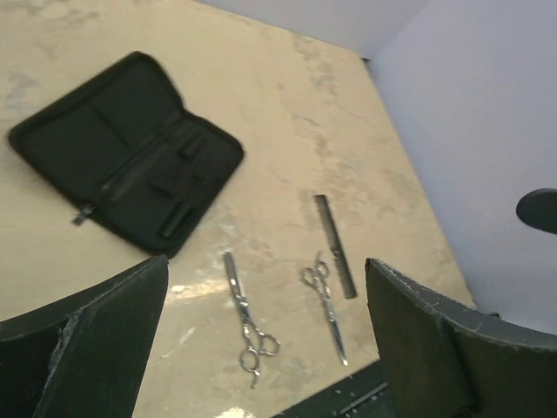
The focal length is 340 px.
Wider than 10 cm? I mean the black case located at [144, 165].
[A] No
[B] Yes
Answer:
B
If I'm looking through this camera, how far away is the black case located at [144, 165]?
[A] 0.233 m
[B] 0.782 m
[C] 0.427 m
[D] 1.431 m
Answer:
C
